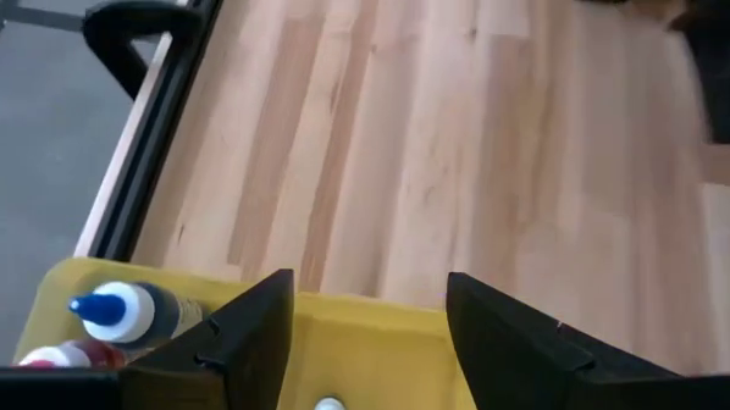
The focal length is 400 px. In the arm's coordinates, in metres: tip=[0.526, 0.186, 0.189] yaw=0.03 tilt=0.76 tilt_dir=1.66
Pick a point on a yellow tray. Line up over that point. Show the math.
Yellow tray: pixel (372, 355)
Spot straight below the gripper: (374, 353)
Offset right in the picture ≈ -0.001 m
Offset up in the picture ≈ -0.002 m
Picture right, in the arm's axes = (cos(yaw), sin(yaw)) = (cos(0.03), sin(0.03)) = (1.000, 0.030)
Picture up, in the arm's axes = (-sin(yaw), cos(yaw)) = (-0.030, 1.000)
Move = offset right × picture right + offset up × picture up = -0.001 × (1.000, 0.030) + (-0.002) × (-0.030, 1.000) = (-0.001, -0.002) m
New position = tip + move = (0.526, 0.186) + (-0.001, -0.002) = (0.525, 0.184) m
Length of the move = √((-0.001)² + (-0.002)²) = 0.002 m
Lined up already (within 0.02 m)? 0.002 < 0.02, so yes
